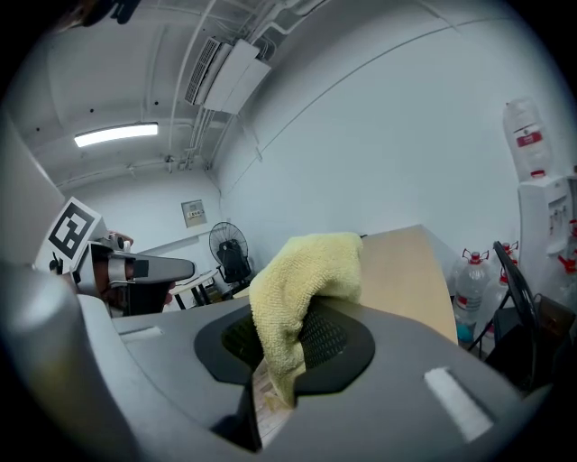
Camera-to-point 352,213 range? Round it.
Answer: approximately 113 centimetres
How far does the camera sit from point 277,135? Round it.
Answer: approximately 145 centimetres
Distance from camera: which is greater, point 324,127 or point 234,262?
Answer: point 234,262
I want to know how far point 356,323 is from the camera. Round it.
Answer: approximately 6 centimetres
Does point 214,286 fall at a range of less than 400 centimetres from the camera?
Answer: yes
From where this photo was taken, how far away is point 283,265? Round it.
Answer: approximately 8 centimetres
